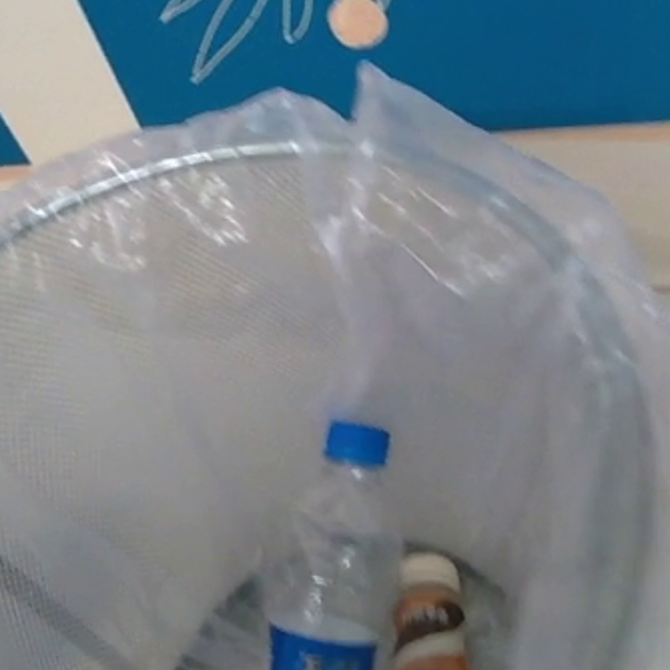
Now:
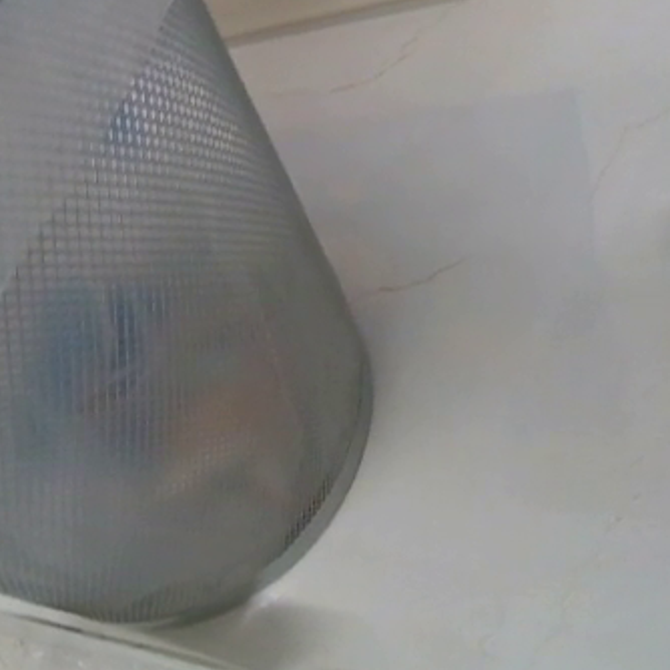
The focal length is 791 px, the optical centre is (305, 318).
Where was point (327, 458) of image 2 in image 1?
out of view
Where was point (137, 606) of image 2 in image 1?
out of view
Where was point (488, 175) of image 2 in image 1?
out of view
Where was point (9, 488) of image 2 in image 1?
out of view
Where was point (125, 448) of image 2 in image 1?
out of view
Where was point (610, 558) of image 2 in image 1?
out of view
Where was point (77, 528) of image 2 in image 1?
out of view
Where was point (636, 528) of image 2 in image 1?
out of view
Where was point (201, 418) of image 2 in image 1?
out of view
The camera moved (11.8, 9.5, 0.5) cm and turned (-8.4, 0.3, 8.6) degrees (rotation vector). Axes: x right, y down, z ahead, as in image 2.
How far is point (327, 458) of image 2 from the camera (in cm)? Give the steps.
Match in image 1: out of view, so can't triangulate
Depth: about 34.7 cm
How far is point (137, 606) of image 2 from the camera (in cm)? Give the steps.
Match in image 1: out of view, so can't triangulate
Depth: about 33.8 cm
